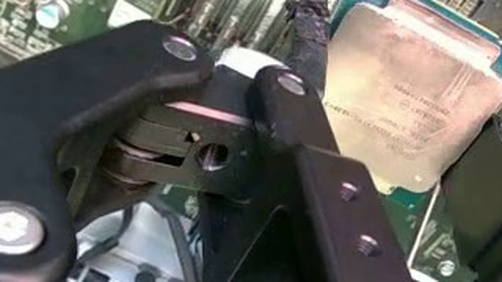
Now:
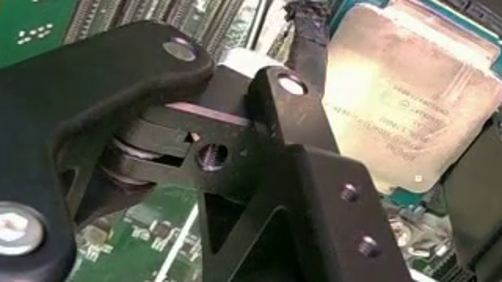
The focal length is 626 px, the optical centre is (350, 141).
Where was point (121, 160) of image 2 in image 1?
on the gripper
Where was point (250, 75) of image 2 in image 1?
on the gripper
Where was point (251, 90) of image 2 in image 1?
on the gripper
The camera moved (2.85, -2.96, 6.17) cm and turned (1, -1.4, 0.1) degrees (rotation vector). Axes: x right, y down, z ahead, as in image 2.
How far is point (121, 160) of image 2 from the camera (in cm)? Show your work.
In image 1: it moves with the camera, so can't triangulate
Estimated depth ≈ 10.0 cm
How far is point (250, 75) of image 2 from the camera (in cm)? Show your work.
In image 1: it moves with the camera, so can't triangulate
Estimated depth ≈ 11.7 cm
